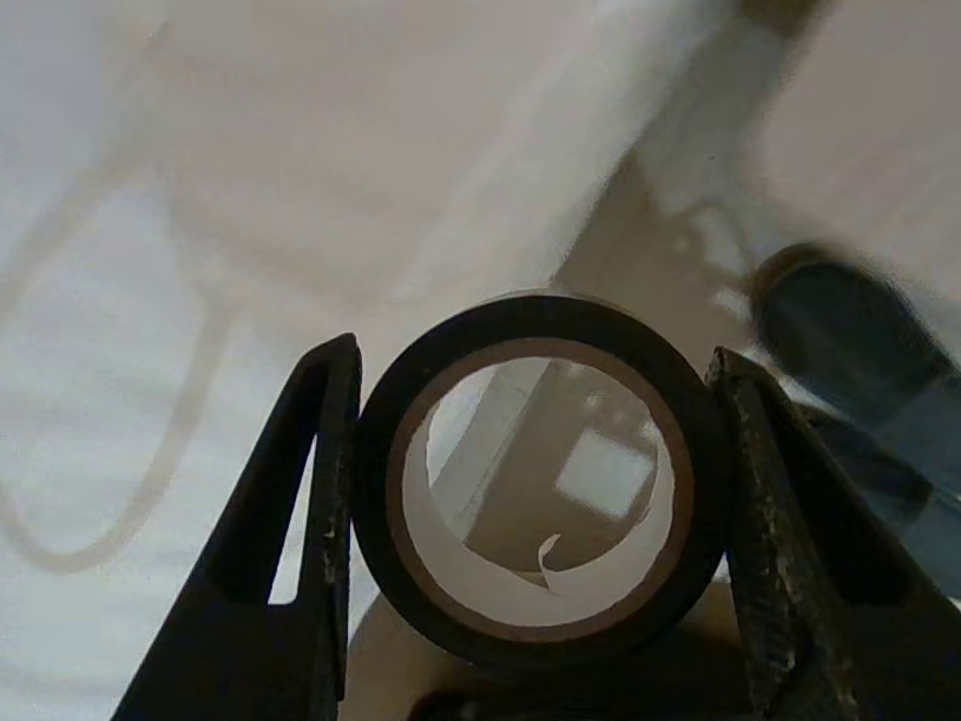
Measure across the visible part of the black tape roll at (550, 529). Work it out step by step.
Physical size ≈ 4.4 cm
Edge pixels: (502, 300), (579, 663)
Apparent size = √((579 − 502)² + (663 − 300)²) = 371 px
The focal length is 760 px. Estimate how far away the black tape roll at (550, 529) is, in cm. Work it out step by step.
Depth = focal length × physical size / apparent size = 760 × 4.4 / 371 = 9.0 cm
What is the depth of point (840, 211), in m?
0.208
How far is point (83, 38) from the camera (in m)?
0.157
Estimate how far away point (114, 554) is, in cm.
20.5
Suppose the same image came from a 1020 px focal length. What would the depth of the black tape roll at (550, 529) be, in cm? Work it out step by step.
Depth = focal length × physical size / apparent size = 1020 × 4.4 / 371 = 12.1 cm
